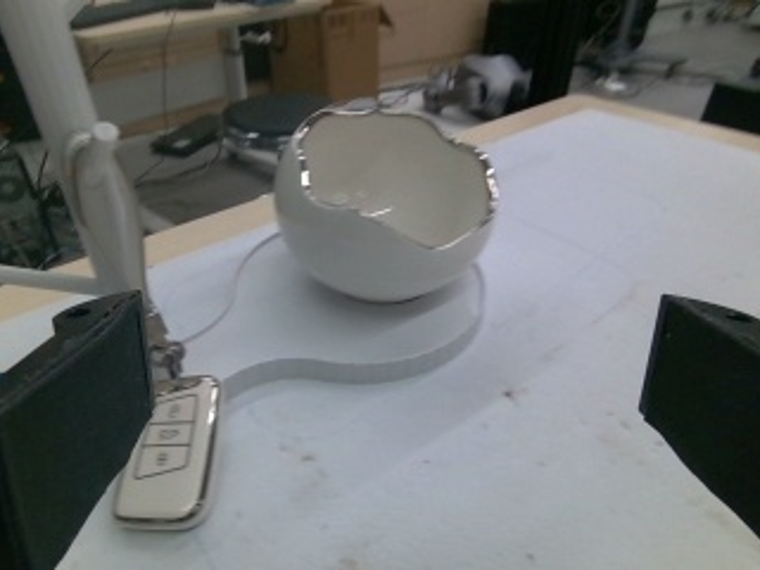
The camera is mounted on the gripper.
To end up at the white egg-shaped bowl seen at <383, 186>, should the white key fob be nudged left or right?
Right.
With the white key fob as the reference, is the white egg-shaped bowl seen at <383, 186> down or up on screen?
Up.
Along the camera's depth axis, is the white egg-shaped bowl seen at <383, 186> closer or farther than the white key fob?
Farther.
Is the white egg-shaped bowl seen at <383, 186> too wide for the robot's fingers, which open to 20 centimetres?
No.
